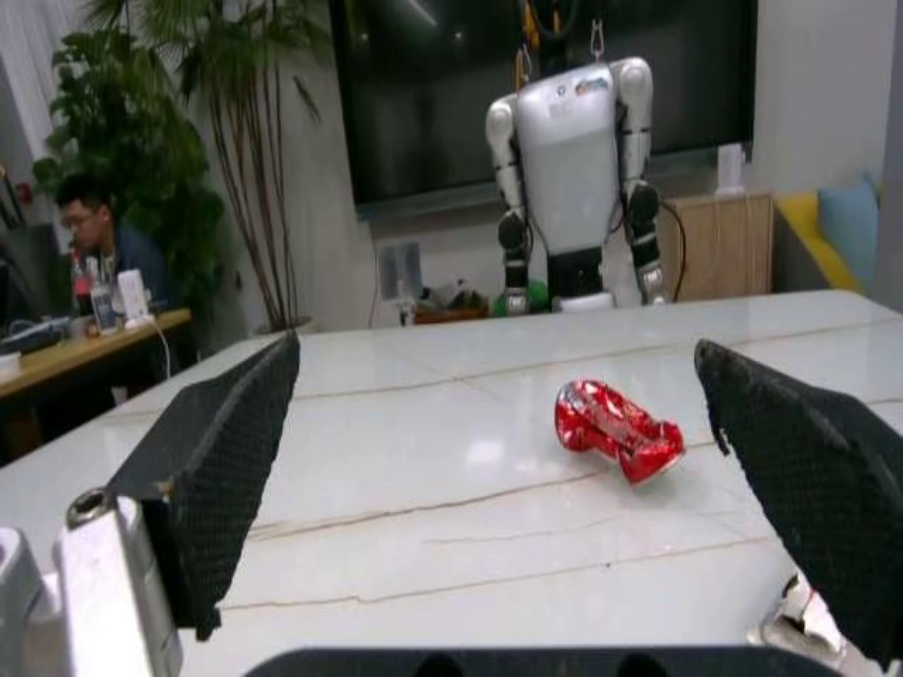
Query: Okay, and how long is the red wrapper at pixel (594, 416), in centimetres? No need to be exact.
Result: 12 cm
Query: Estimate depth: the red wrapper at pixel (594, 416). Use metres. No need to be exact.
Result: 0.44 m
